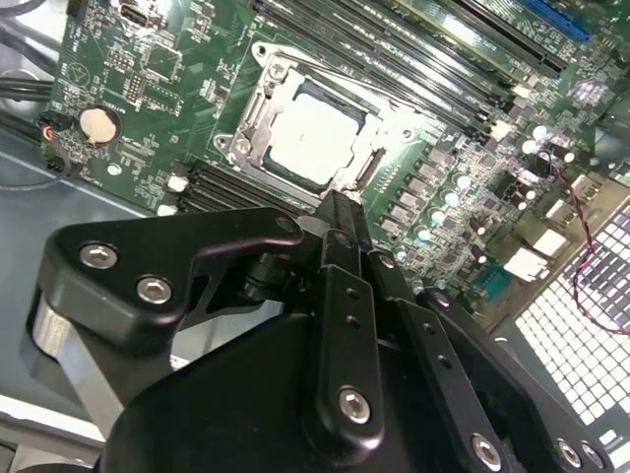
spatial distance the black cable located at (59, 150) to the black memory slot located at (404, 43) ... 21.2 cm
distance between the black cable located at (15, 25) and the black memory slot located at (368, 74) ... 20.2 cm
